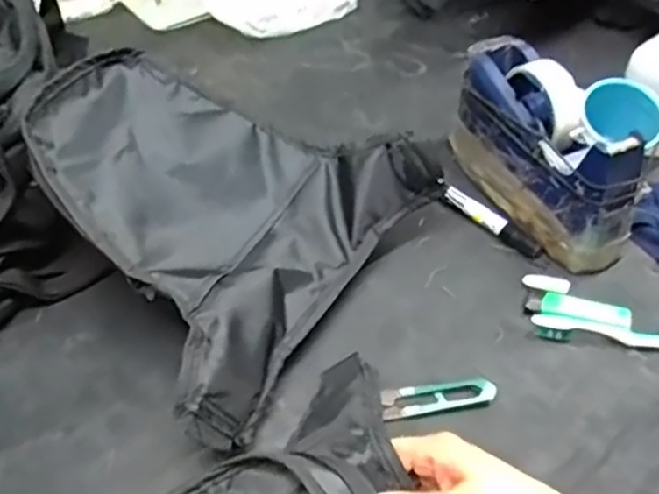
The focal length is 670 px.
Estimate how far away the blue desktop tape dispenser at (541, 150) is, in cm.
59.8
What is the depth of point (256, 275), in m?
0.469
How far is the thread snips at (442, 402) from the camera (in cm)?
49.2
